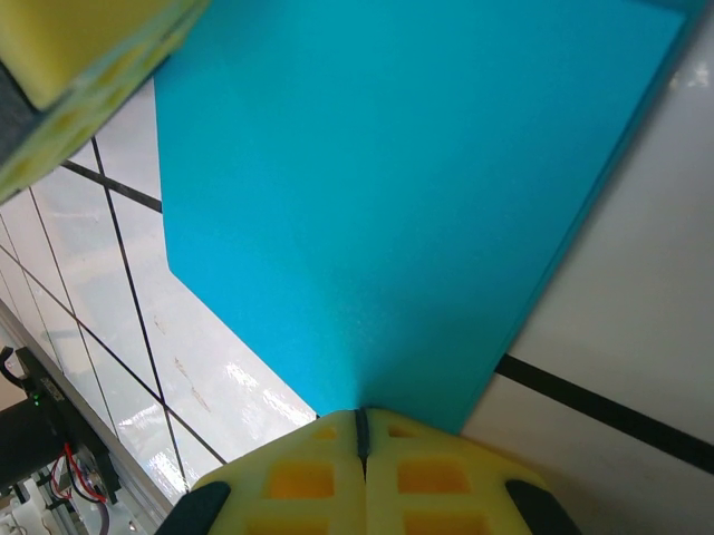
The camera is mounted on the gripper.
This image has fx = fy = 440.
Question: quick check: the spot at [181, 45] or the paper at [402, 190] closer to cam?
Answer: the paper at [402, 190]

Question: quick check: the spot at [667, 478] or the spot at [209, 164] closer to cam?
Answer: the spot at [667, 478]

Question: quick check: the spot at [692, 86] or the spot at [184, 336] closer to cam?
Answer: the spot at [692, 86]

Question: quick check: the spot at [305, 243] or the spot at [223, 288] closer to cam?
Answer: the spot at [305, 243]

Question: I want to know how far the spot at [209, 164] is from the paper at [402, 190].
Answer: 52 millimeters

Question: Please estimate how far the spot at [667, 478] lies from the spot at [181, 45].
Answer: 107 millimeters

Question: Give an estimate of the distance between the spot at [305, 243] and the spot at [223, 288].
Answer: 40 millimeters

